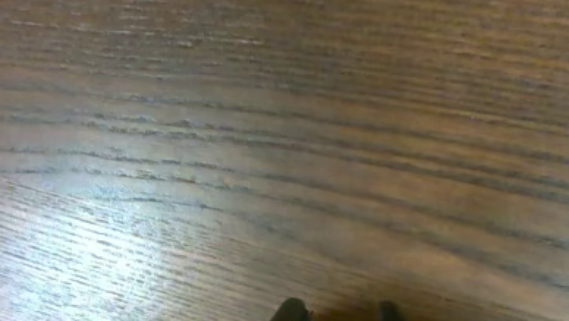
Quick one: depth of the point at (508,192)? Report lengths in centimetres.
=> Close to 10 cm.
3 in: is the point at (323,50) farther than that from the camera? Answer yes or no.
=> Yes.
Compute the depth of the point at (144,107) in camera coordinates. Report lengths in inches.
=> 5 in from the camera.
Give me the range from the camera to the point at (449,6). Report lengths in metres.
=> The depth is 0.10 m.
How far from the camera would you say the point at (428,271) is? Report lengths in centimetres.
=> 12 cm, roughly.
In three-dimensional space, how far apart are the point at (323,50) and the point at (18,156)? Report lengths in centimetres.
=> Approximately 10 cm.
